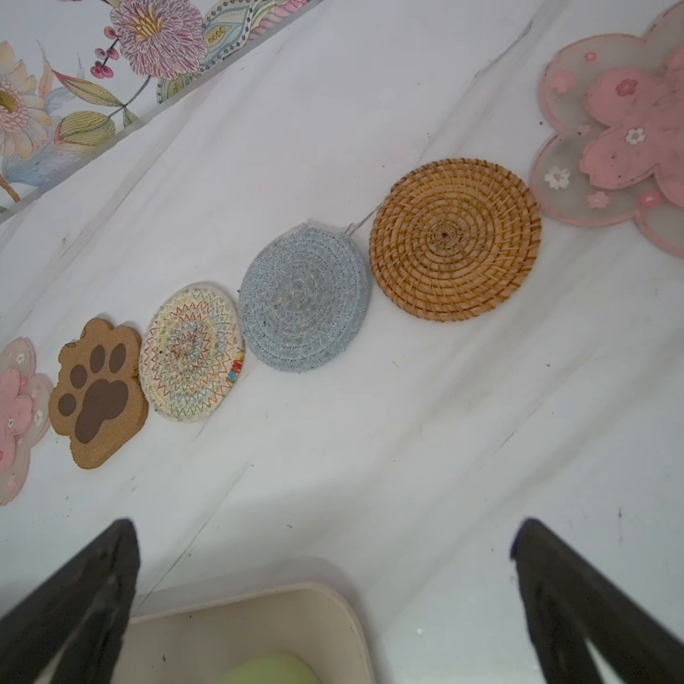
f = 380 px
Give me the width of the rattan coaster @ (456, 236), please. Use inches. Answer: Somewhere near 4.2 inches.
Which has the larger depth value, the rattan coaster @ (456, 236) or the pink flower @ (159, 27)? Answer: The farther one is the pink flower.
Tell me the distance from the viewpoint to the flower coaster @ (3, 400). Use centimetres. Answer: It's 40.4 centimetres away.
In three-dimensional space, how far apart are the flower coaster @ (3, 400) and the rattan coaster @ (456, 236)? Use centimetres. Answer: Close to 46.8 centimetres.
